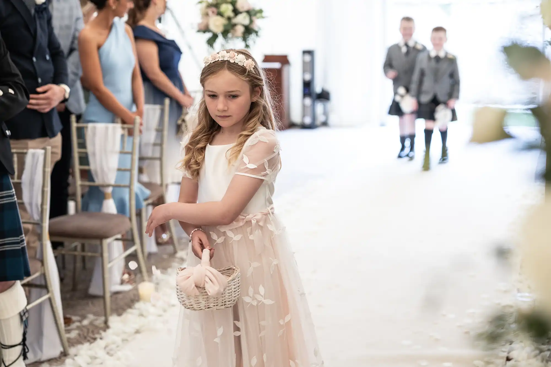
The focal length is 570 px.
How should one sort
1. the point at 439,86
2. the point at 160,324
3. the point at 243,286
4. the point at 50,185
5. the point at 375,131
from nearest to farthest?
the point at 243,286 < the point at 160,324 < the point at 50,185 < the point at 439,86 < the point at 375,131

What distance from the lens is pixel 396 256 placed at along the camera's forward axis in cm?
371

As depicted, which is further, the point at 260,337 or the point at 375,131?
the point at 375,131

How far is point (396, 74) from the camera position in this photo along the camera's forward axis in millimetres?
6746

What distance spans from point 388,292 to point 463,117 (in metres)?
2.84

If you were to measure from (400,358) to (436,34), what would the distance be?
4.69 m

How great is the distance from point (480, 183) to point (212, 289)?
4.73 metres

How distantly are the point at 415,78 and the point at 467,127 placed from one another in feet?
21.0

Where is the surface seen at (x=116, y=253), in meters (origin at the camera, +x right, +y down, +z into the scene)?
(-0.84, 0.37, 3.04)

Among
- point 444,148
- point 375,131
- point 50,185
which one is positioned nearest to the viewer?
point 50,185

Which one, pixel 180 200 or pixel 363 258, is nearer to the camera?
pixel 180 200

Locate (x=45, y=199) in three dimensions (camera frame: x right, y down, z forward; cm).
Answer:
(-87, 6, 216)

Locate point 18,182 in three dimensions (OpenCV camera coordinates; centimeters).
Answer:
(-100, 0, 224)

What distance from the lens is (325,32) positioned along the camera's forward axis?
427 inches

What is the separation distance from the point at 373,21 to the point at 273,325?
990 cm

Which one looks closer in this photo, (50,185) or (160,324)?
(160,324)

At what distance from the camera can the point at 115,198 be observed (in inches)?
122

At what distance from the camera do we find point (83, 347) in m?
2.40

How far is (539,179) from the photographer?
1.05ft

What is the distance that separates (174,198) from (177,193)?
163 millimetres

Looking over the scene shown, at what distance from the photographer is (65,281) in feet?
10.5

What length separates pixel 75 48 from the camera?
3.17 metres

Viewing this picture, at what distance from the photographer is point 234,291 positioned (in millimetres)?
1368
